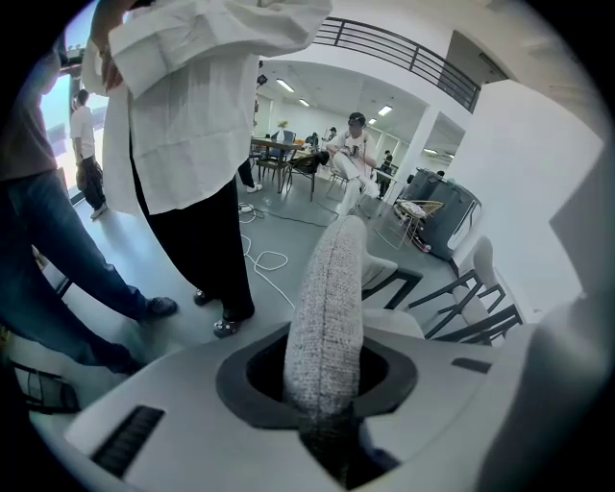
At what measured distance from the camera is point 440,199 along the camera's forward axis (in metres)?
1.520

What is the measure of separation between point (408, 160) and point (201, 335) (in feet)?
12.724

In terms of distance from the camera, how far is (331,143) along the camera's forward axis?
159.9 centimetres

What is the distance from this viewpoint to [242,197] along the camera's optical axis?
65.60 inches

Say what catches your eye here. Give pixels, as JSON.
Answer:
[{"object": "backrest", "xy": [327, 308]}]

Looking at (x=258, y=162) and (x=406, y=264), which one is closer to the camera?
(x=406, y=264)

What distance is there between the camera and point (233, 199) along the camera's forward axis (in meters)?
0.330

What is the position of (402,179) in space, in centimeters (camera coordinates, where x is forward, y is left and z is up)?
(263.2, -199.0, 145.7)

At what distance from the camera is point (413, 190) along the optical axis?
2.198m

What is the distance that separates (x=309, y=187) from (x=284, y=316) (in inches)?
86.18

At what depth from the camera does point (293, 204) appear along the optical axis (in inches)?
71.43

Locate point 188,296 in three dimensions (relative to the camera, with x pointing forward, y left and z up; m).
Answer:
(0.702, 0.723, -0.297)

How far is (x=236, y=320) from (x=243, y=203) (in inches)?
52.04

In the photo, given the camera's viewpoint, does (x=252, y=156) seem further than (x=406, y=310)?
Yes

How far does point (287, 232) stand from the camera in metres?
1.360

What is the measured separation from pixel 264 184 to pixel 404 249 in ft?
7.270

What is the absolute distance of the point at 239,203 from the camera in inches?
61.22

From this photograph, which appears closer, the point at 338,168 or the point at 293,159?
the point at 338,168
